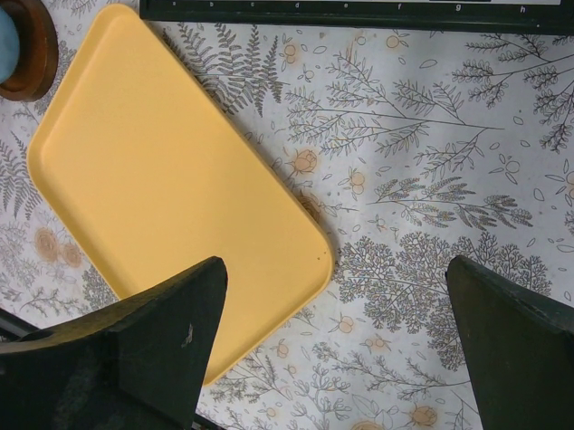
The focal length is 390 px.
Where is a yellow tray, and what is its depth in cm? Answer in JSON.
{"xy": [166, 195], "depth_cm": 35.9}
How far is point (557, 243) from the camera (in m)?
0.25
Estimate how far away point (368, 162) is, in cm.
28.7
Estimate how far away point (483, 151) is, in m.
0.26
